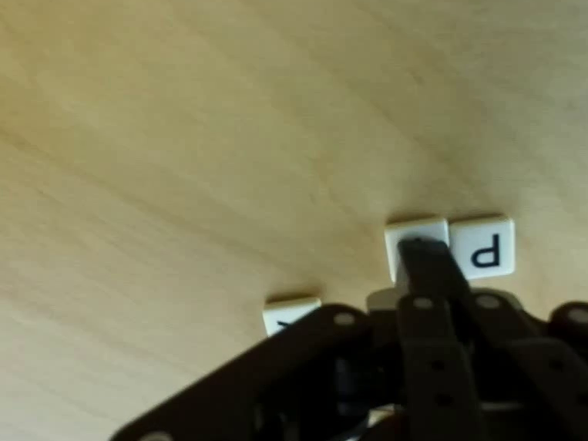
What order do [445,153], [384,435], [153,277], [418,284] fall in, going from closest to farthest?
[384,435] < [418,284] < [445,153] < [153,277]

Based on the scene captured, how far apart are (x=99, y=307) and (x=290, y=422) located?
0.343 ft

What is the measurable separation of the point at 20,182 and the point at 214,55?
70mm

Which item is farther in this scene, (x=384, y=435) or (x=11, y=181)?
(x=11, y=181)

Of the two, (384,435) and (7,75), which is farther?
(7,75)

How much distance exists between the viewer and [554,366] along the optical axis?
0.096 m

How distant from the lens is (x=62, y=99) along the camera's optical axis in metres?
0.158

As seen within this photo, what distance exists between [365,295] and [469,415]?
97mm

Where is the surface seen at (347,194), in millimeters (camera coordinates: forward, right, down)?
(166, 16, -8)

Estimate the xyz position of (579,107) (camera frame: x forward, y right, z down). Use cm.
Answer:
(15.1, 7.8, -3.1)

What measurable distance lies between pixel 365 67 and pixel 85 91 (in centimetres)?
7.6

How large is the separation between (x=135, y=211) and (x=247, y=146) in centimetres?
4.0

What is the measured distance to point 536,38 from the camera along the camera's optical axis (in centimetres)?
14.4

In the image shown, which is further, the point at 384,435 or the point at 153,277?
the point at 153,277

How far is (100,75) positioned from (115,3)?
2.0 cm

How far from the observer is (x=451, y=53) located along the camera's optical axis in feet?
0.481

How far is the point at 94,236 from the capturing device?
176mm

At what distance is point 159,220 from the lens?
173 millimetres

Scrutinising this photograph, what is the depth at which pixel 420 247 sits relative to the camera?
0.160 m

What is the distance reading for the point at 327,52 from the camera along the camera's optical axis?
149 millimetres

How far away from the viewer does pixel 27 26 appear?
0.150 m

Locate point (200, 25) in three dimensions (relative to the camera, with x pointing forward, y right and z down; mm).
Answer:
(148, -24, -51)

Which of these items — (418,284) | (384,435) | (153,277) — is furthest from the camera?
(153,277)
